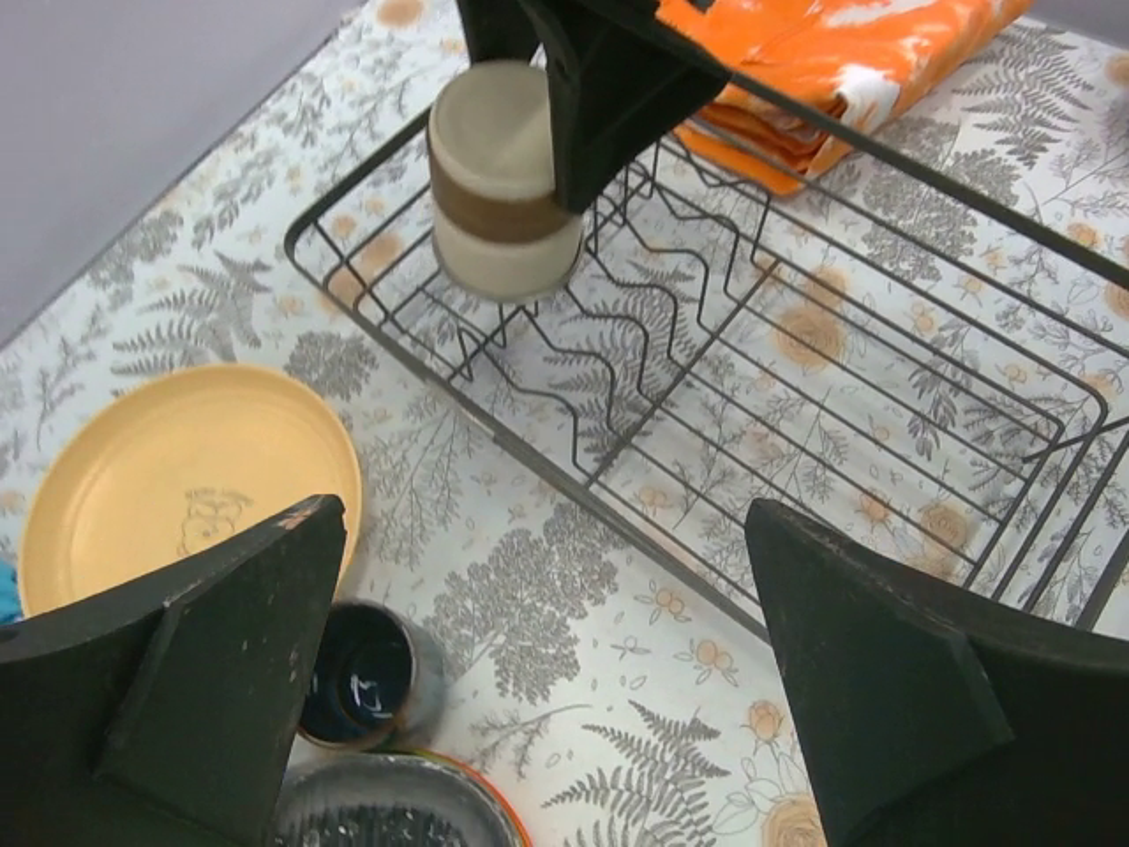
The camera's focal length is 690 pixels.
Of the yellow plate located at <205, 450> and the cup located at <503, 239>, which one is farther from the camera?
The yellow plate.
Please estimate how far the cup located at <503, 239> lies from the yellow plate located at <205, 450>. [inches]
About 10.3 in.
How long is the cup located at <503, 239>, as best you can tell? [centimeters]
About 10.0 cm.
